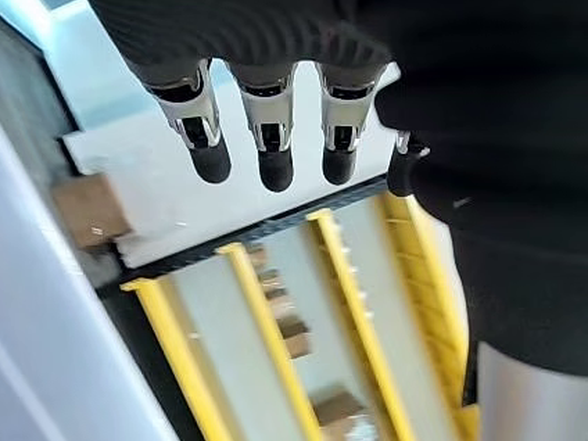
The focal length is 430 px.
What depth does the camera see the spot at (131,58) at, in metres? 0.099 metres
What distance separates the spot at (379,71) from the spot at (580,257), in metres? 0.077 metres
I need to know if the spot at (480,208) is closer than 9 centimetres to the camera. yes
